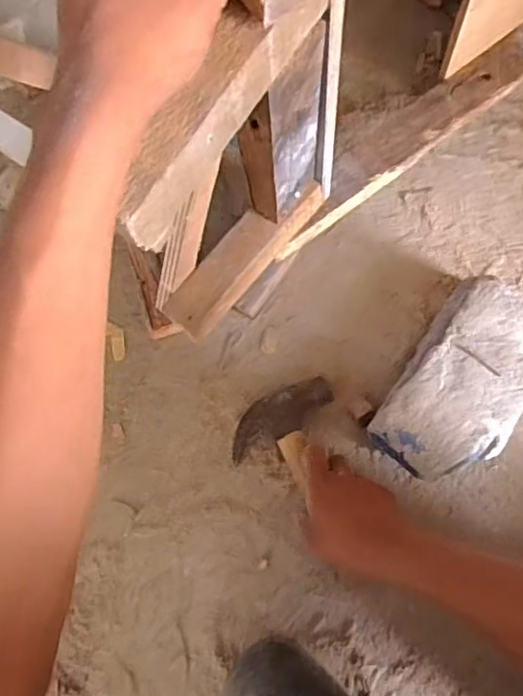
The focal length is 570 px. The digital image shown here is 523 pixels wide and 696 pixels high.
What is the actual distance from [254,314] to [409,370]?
0.180 metres

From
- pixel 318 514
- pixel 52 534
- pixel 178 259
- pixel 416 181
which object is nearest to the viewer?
pixel 52 534

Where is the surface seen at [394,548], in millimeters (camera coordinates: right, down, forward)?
(103, 156, 429)

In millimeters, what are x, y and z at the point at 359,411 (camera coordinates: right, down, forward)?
(106, 70, 617)

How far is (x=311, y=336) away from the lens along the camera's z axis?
643 millimetres

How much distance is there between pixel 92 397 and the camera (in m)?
0.258

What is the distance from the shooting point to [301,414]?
604mm

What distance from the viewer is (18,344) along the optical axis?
0.231 m

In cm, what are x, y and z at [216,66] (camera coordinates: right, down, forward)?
(-2.4, -15.3, 33.2)

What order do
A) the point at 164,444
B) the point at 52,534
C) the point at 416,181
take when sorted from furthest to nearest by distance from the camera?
the point at 416,181
the point at 164,444
the point at 52,534

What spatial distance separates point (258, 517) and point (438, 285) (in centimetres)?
32.4

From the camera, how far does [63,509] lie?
0.234 m

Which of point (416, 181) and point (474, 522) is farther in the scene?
point (416, 181)

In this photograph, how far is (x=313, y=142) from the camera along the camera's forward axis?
512mm

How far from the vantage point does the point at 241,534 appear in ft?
1.924

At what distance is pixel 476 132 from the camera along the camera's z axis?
0.692 m

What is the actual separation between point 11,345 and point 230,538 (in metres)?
0.414

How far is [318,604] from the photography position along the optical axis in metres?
0.563

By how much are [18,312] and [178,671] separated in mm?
465

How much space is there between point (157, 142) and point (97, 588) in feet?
1.495

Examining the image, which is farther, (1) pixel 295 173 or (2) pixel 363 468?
(2) pixel 363 468

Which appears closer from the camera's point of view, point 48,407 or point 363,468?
point 48,407

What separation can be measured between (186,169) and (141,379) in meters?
0.353
